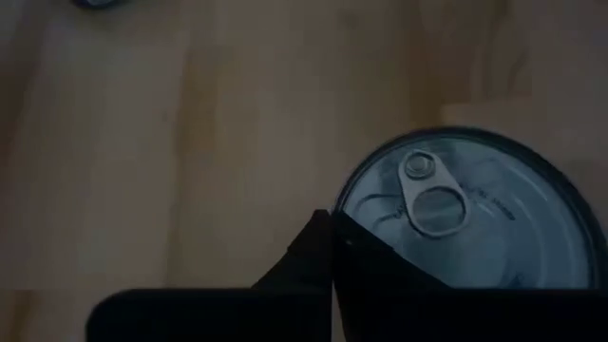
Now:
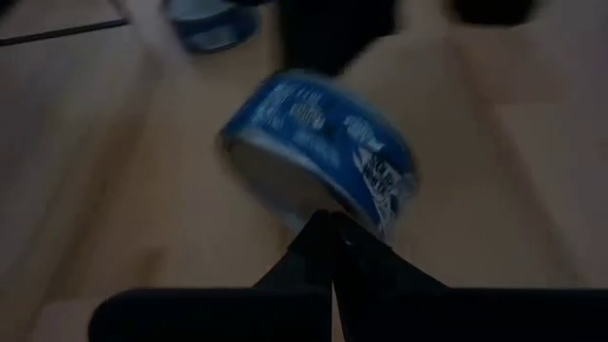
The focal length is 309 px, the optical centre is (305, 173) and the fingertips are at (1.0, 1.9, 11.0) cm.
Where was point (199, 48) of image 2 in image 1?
[86, 3]
